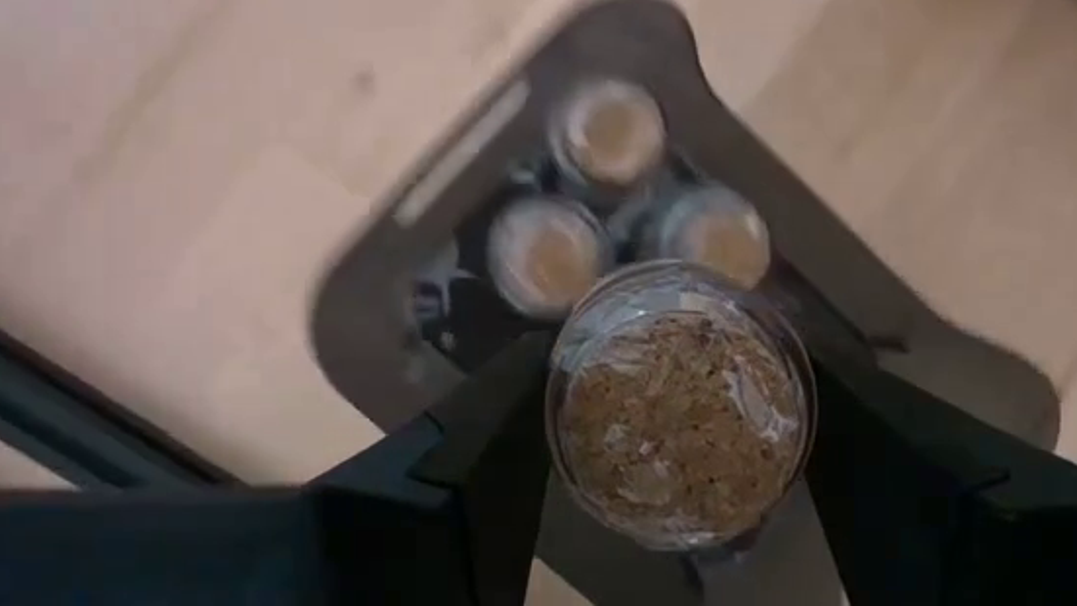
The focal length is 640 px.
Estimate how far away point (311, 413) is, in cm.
24.0
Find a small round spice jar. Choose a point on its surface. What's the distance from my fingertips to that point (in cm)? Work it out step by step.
Where the fingertips would meet: at (667, 371), depth ≈ 11.0 cm
Small round spice jar: at (679, 382), depth ≈ 8.2 cm
Forward = object depth − fingertip depth = 8.2 − 11.0 = -2.8 cm
Right of the fingertips ≈ -0.1 cm
Down from the fingertips ≈ -0.3 cm
Straight-line distance = √(forward² + right² + down²) = √((-2.8)² + (-0.1)² + (-0.3)²) = 2.8 cm
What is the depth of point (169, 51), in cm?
23.1
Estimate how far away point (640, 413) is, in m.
0.083
